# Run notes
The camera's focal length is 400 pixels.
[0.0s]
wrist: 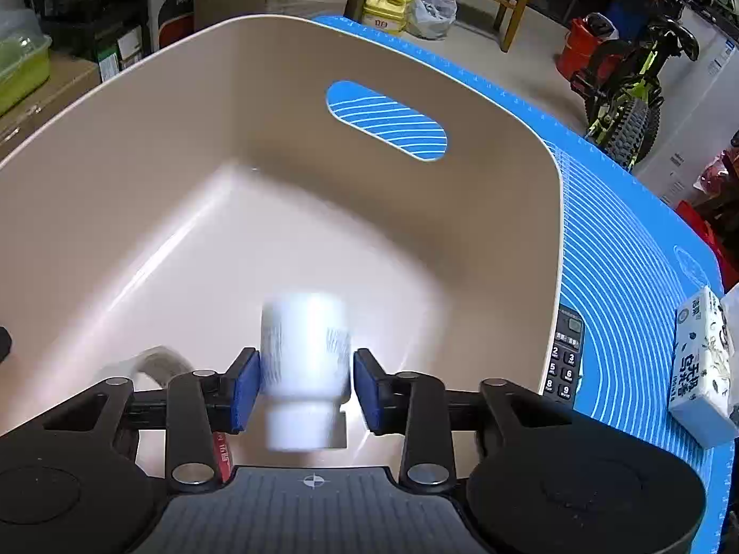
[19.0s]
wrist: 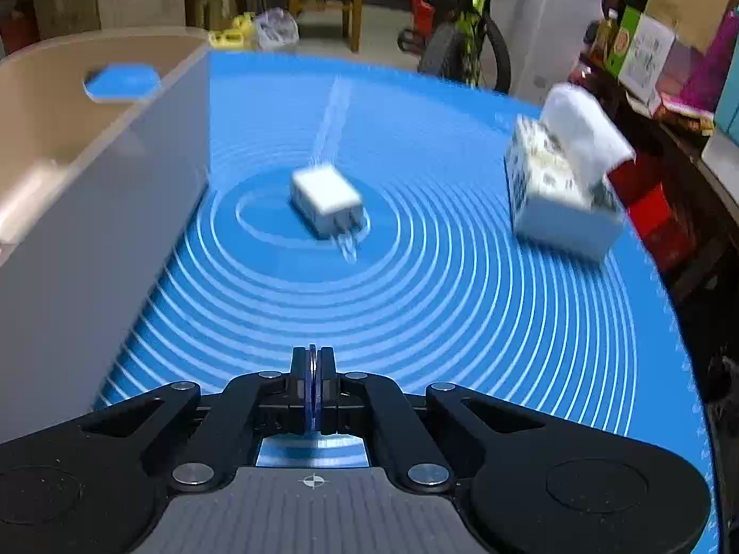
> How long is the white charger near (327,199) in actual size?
That's around 0.060 m.
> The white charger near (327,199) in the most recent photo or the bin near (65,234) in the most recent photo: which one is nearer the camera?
The bin is closer to the camera.
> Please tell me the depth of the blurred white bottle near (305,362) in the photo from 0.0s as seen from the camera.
The camera is 0.127 m from the blurred white bottle near (305,362) in the photo from 0.0s.
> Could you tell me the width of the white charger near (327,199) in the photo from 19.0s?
About 0.043 m.
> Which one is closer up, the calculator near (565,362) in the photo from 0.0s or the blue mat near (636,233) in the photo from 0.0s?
Should be the calculator.
